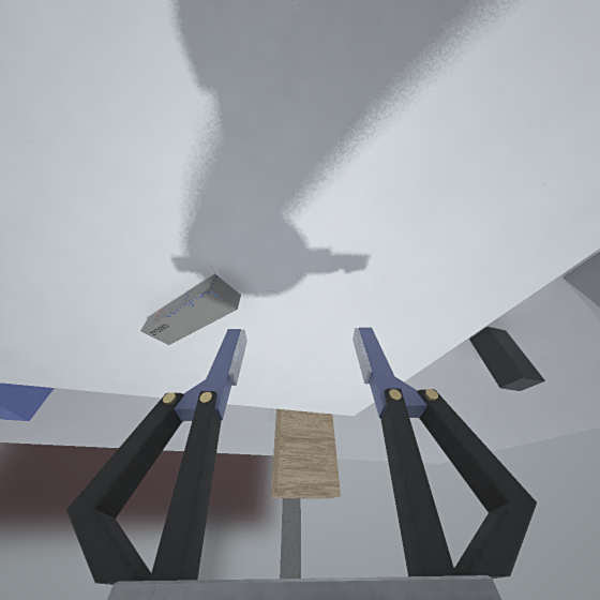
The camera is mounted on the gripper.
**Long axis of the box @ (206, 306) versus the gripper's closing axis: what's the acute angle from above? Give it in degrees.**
34°

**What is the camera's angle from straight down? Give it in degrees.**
46°

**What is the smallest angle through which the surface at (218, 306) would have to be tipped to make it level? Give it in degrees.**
0°

